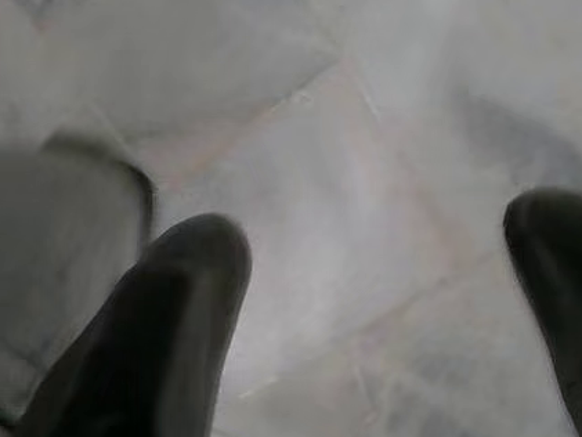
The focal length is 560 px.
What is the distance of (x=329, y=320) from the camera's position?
0.65 metres

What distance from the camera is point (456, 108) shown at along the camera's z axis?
636 mm

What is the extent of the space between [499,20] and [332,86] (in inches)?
7.87

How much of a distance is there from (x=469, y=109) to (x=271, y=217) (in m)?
0.25

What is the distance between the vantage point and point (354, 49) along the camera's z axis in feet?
2.03

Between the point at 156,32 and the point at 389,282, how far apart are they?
375 mm

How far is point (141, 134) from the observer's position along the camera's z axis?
610 mm

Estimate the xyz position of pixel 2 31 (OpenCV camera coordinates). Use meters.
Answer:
(-0.297, -0.192, 0.585)

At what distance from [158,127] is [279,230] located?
173 millimetres

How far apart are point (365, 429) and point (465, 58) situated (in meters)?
0.45

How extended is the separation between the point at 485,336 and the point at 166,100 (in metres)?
0.47

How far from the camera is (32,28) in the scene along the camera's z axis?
1.929 ft

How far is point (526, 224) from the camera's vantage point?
9.4cm

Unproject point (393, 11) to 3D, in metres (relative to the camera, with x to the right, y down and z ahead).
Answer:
(0.111, -0.223, 0.618)

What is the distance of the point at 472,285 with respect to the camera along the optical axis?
66.9 cm

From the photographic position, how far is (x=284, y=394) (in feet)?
2.17

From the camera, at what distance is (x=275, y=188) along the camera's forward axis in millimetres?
630

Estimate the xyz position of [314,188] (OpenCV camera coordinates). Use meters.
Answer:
(0.026, -0.033, 0.634)
